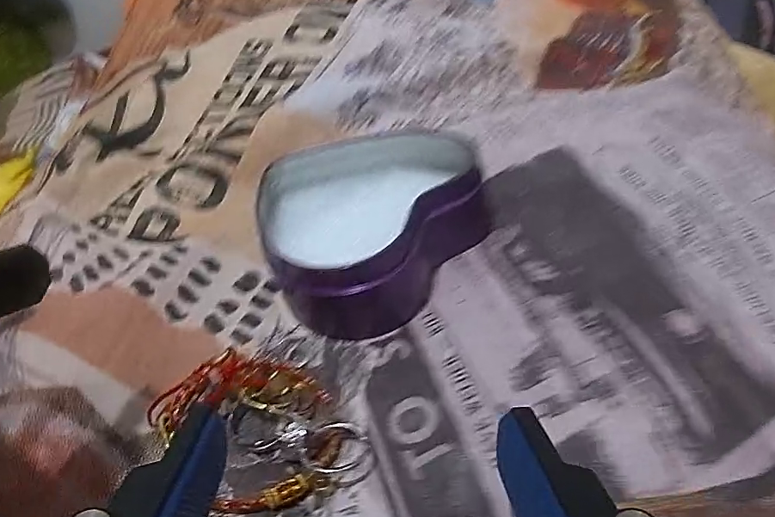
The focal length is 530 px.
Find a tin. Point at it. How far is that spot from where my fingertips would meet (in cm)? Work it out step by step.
Where the fingertips would meet: at (358, 433), depth ≈ 12.9 cm
Tin: at (363, 305), depth ≈ 18.8 cm
Forward = object depth − fingertip depth = 18.8 − 12.9 = 5.9 cm
Right of the fingertips ≈ 0.2 cm
Down from the fingertips ≈ -3.0 cm
Total distance = √(forward² + right² + down²) = √(5.9² + 0.2² + (-3.0)²) = 6.6 cm
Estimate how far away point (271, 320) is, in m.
0.218
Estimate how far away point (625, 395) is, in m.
0.150
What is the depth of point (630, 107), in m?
0.273
